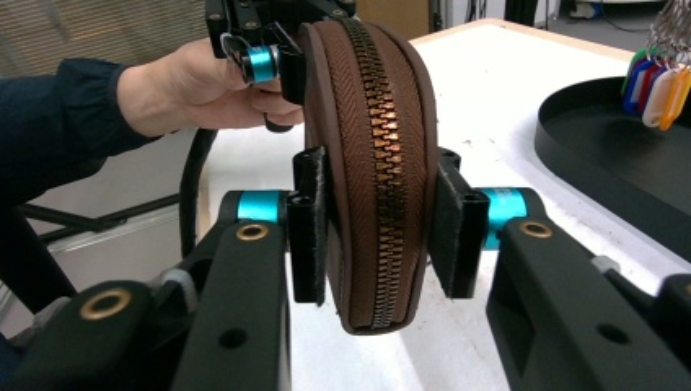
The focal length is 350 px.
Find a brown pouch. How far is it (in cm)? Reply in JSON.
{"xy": [370, 114], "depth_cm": 9.6}
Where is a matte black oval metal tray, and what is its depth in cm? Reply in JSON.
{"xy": [623, 160], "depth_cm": 28.9}
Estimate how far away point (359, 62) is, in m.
0.10
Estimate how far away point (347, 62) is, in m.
0.10
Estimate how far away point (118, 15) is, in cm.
142.1
